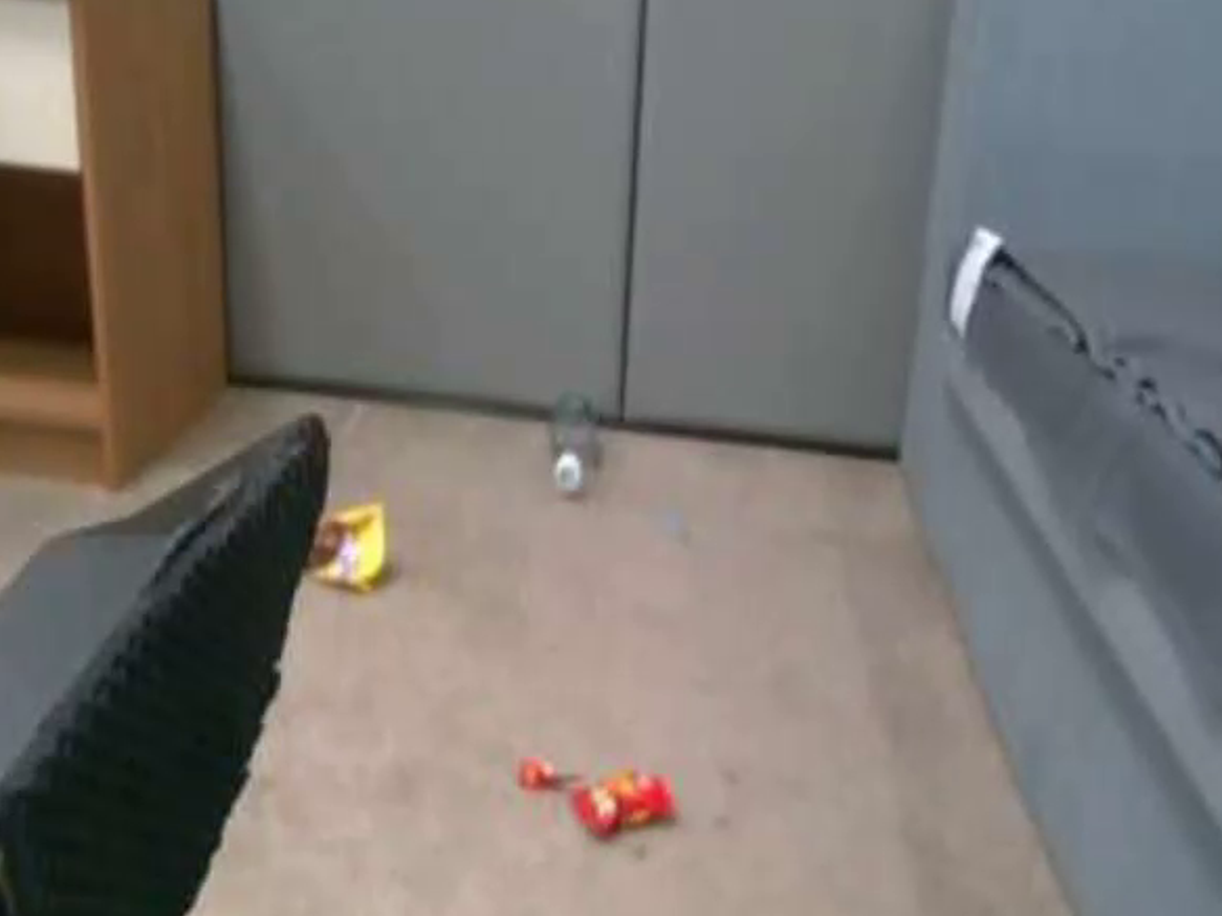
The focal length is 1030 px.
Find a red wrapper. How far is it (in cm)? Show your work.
Location: (623, 801)
Endpoints: (577, 815), (670, 790)
Apparent size = √((670 - 577)² + (815 - 790)²) = 96 px
Actual size ≈ 7.6 cm
Depth = focal length × actual size / apparent size = 1030 × 7.6 / 96 = 81.5 cm
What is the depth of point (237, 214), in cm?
145.7
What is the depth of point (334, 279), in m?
1.492
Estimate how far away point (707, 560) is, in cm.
120.8
